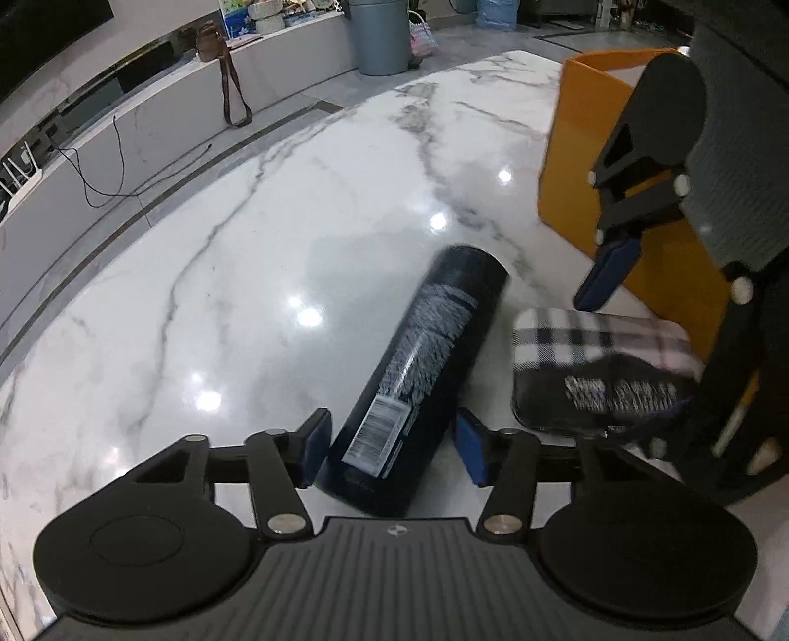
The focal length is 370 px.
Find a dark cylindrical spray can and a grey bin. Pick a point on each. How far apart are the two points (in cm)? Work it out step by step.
Dark cylindrical spray can: pixel (419, 370), depth ≈ 15.0 cm
Grey bin: pixel (382, 36), depth ≈ 116.5 cm
Difference across the image ≈ 122.0 cm
Depth difference = 116.5 - 15.0 = 101.5 cm
Total distance = √(difference across the image² + depth difference²) = √(122.0² + 101.5²) = 158.7 cm
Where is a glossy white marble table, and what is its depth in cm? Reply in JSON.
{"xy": [236, 275], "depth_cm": 23.0}
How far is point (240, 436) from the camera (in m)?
0.173
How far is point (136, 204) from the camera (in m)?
1.033
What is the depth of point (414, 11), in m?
1.291
